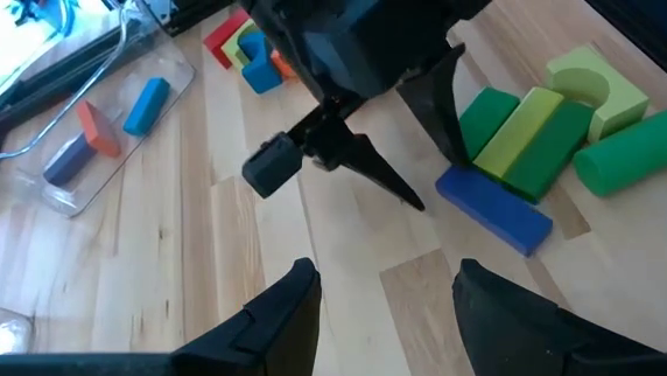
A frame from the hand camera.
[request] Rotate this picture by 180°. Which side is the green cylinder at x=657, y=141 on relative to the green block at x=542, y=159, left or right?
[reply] left
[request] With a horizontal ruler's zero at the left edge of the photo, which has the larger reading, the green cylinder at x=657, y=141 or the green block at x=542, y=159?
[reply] the green cylinder
